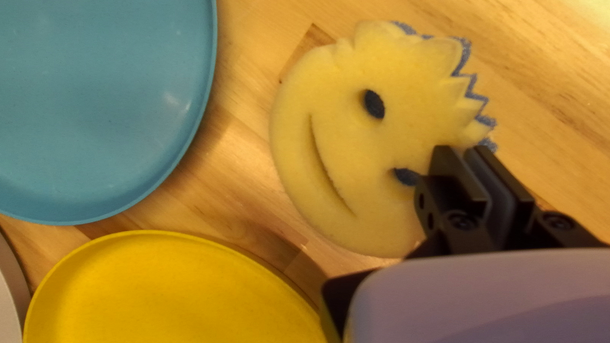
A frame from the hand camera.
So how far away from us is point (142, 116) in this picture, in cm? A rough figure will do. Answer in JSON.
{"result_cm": 25}
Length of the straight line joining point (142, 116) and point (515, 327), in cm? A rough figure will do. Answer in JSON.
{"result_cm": 24}
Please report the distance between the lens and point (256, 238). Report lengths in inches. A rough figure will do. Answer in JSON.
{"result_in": 10}
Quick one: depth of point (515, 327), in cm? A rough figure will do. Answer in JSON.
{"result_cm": 7}
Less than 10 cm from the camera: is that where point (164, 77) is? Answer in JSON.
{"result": false}
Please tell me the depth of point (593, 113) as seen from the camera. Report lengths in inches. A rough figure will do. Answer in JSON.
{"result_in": 8}
